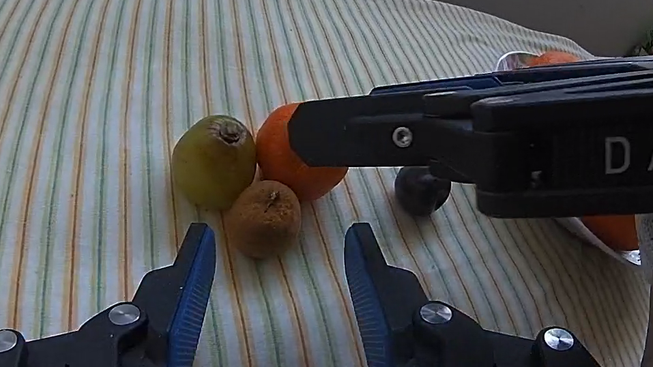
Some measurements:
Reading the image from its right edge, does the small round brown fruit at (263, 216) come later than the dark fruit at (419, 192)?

yes

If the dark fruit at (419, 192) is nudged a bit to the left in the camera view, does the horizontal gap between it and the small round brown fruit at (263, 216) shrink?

yes

